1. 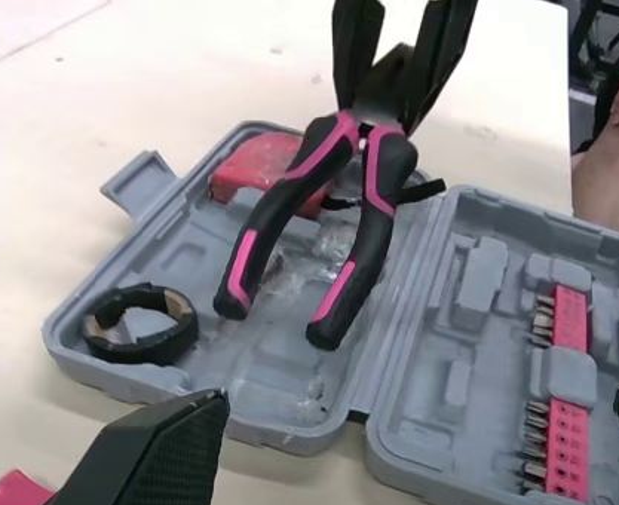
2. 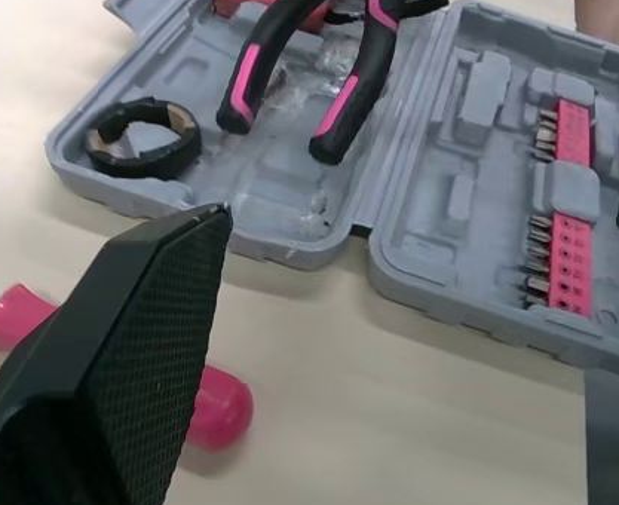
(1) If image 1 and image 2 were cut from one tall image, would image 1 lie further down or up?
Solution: up
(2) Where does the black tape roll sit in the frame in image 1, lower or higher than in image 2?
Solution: lower
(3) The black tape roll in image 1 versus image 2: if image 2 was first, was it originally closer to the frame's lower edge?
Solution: no
